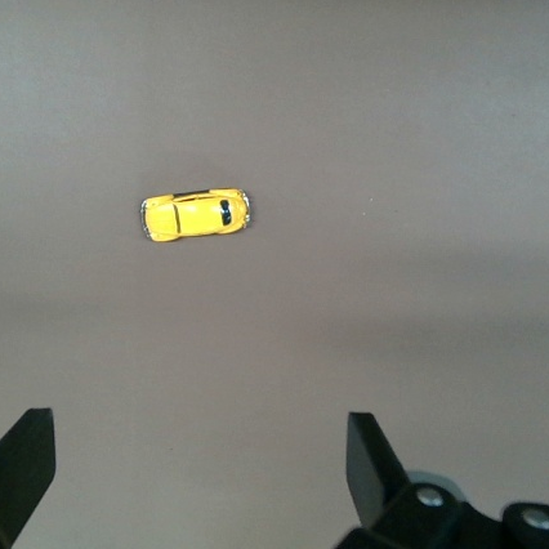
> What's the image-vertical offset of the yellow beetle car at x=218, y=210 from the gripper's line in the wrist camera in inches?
up by 2.0 inches
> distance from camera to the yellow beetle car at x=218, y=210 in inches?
19.8 inches
